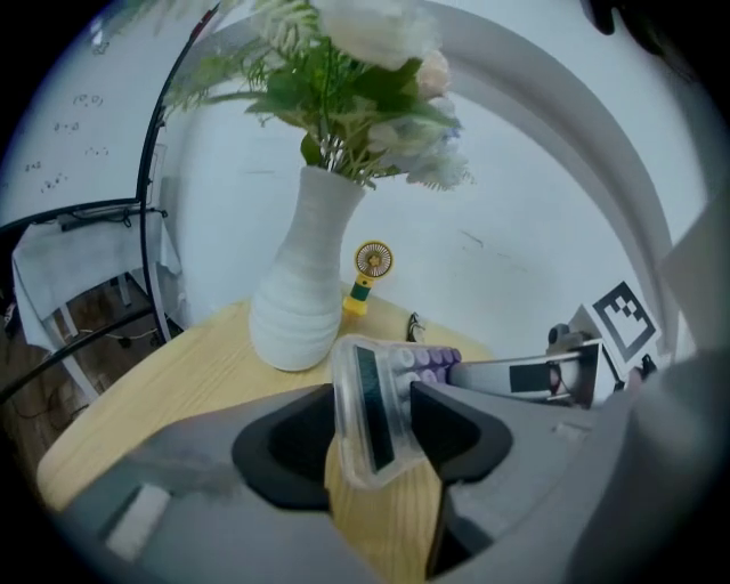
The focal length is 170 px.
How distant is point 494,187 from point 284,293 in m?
0.484

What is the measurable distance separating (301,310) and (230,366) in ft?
0.389

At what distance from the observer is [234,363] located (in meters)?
0.158

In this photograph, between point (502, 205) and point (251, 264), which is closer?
point (502, 205)

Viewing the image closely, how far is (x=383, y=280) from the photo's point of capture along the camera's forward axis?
0.444m

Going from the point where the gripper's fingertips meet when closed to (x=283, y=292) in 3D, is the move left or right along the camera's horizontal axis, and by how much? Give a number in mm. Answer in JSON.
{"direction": "left", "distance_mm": 76}

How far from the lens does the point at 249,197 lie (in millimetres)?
413

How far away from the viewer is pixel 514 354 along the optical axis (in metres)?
0.457

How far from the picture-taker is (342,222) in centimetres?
12.9

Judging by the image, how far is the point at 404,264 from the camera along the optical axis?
42.1cm

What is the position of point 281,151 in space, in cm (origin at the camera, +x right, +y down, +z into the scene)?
(-23.2, -38.8, 35.6)

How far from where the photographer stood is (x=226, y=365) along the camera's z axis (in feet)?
0.493

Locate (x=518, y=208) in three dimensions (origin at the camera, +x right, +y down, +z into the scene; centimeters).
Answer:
(37.5, -21.4, 31.8)

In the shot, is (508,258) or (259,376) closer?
(259,376)

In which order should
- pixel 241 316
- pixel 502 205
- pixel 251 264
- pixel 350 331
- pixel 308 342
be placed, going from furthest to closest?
pixel 251 264 > pixel 502 205 > pixel 350 331 > pixel 241 316 > pixel 308 342

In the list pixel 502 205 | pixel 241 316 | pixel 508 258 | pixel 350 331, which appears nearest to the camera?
pixel 241 316

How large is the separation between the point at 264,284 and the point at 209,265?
0.644 m

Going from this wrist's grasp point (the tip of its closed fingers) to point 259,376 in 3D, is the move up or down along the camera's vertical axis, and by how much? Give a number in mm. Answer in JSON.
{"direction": "down", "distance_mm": 37}

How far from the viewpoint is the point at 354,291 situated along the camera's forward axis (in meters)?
0.352

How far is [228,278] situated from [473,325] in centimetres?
81.7

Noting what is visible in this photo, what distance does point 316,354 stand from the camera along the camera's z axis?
170 millimetres

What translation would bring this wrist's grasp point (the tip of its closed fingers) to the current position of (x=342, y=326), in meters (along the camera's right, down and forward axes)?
(-0.050, 0.003, 0.182)

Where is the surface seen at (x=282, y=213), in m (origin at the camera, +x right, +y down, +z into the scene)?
(-0.232, -0.221, 0.418)

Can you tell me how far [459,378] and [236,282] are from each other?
0.666m

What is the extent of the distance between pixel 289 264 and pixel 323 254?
2.9 centimetres

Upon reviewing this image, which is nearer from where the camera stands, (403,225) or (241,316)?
(241,316)

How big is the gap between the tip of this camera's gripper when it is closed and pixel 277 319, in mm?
93
